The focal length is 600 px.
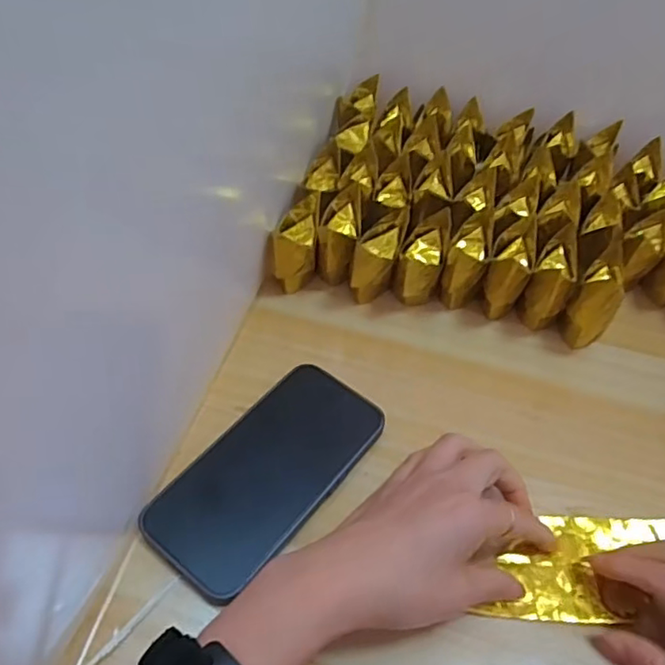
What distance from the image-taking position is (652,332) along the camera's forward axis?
0.461m

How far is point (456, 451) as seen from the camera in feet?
1.101

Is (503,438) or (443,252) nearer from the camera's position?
(503,438)

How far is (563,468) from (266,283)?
0.245m

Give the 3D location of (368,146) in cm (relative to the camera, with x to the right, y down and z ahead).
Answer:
(2.9, -15.1, 48.5)

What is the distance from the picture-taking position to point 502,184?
488mm

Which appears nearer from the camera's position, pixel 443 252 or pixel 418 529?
pixel 418 529

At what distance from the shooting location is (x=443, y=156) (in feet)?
1.562

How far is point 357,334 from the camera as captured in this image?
439mm

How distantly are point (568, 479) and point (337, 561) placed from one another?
18.4 cm

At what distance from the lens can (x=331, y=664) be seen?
0.295 metres

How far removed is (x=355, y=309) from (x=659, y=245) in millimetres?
241

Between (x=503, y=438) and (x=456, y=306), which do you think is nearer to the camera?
(x=503, y=438)

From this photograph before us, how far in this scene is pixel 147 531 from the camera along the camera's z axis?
0.323m

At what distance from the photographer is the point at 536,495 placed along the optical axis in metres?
0.368

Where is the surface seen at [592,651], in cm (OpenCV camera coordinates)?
(13.2, 16.2, 30.3)

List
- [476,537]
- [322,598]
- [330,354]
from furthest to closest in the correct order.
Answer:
[330,354]
[476,537]
[322,598]

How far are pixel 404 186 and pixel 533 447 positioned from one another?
0.225m

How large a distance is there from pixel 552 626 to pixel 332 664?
11.6cm

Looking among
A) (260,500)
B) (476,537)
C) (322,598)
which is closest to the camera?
(322,598)

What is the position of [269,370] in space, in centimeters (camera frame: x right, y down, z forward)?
(-4.4, 2.7, 41.3)

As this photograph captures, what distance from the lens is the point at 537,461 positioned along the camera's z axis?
386mm

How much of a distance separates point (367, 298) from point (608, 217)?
0.647 ft
